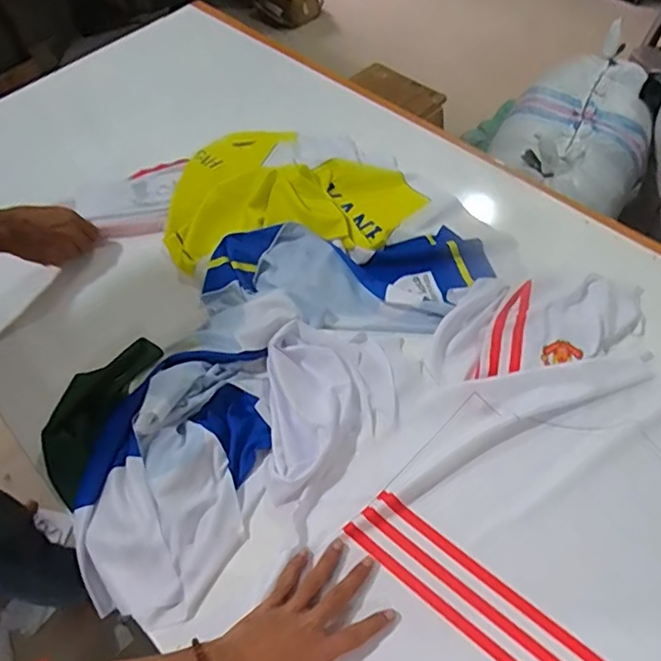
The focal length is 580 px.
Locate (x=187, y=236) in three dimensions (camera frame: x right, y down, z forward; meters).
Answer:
(-0.206, -0.135, 0.831)

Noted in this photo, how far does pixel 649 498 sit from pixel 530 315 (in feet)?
0.793

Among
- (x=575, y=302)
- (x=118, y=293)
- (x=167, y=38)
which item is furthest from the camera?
(x=167, y=38)

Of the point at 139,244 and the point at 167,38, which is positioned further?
the point at 167,38

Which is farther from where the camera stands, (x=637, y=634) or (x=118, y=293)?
(x=118, y=293)

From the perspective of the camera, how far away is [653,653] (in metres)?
0.541

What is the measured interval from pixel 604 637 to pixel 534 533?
108 mm

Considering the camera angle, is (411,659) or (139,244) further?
(139,244)

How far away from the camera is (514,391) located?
0.676 metres

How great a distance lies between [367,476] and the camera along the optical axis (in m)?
0.642

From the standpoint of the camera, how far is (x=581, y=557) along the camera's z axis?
0.592m

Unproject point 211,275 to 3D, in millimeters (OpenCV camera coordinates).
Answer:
(-164, -77, 797)

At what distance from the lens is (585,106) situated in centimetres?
118.3

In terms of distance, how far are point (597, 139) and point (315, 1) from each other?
159.8 cm

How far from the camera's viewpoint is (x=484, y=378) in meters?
0.687

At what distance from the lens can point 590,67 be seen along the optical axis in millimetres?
1216

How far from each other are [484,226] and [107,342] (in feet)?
1.791

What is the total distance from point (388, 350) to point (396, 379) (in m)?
0.042

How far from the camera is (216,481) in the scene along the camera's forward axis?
638 millimetres

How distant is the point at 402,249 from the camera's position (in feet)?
2.638

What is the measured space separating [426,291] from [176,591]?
1.527 ft

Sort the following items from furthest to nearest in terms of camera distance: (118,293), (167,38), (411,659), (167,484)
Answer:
1. (167,38)
2. (118,293)
3. (167,484)
4. (411,659)

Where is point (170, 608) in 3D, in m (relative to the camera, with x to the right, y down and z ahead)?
(-0.163, 0.283, 0.587)
